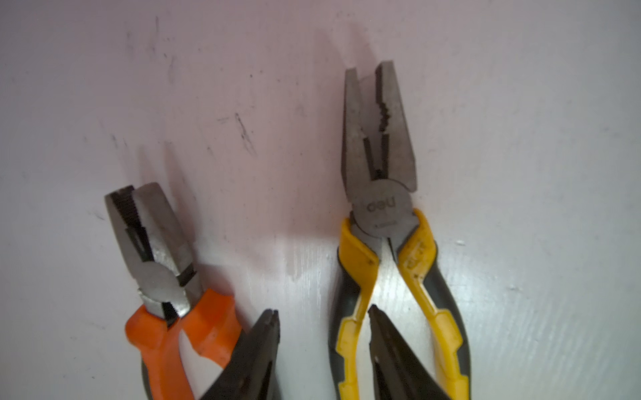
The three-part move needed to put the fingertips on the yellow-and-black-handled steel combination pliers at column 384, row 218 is 2cm to the right, 5cm up and 0cm forward.
